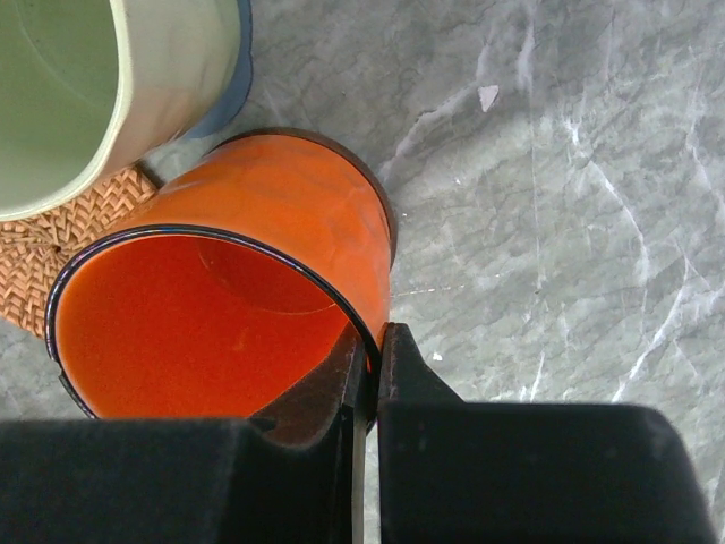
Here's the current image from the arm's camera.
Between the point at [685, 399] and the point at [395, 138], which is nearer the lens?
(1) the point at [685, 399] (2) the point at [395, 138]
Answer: (2) the point at [395, 138]
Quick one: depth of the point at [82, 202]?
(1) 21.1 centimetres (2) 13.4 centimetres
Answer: (1) 21.1 centimetres
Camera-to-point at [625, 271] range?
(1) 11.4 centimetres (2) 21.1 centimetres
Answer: (2) 21.1 centimetres
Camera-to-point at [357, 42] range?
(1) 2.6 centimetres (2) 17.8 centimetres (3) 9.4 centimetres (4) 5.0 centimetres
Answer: (2) 17.8 centimetres
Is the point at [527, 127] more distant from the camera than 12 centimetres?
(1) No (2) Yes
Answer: (2) Yes
